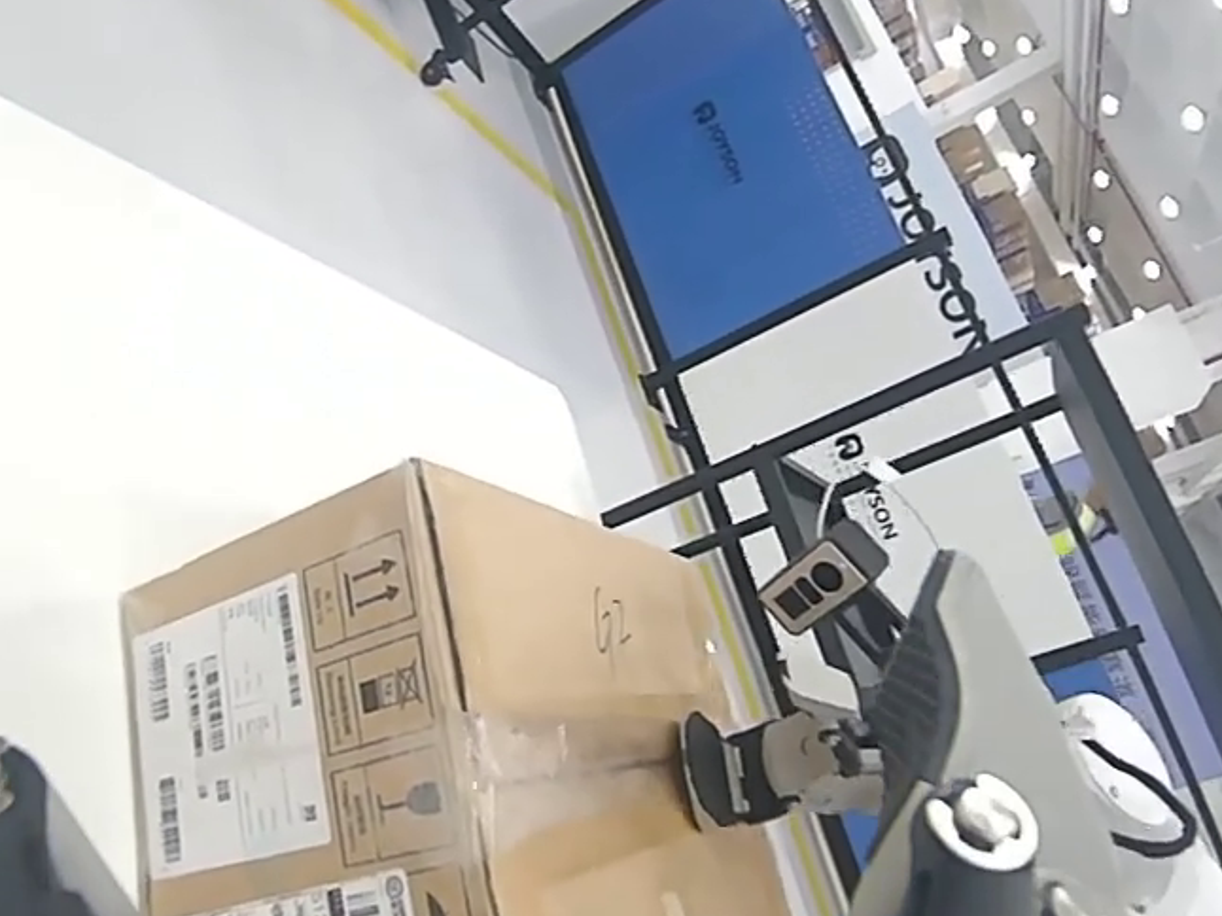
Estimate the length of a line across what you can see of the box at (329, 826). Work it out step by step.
Physical size: about 24.2 cm
Opposite edges: (142, 874), (675, 738)
Size in the image = sqrt((675 - 142)^2 + (874 - 738)^2) = 550 px
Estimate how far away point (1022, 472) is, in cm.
282.8
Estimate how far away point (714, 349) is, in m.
3.40
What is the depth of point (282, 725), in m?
0.34
